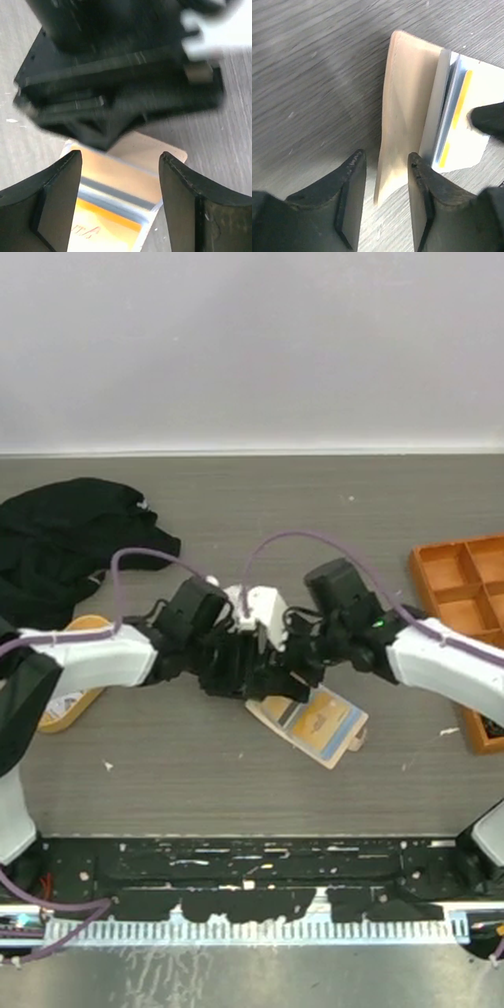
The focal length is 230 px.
How far does the TCP still need to travel forward to reach the level of the small beige leather-like card holder @ (400, 105) in centimetres? Tell me briefly.
2.2cm.
How far should you strafe to line up with the small beige leather-like card holder @ (400, 105) in centimetres? Tell me briefly.
Approximately 1.0cm to the right.
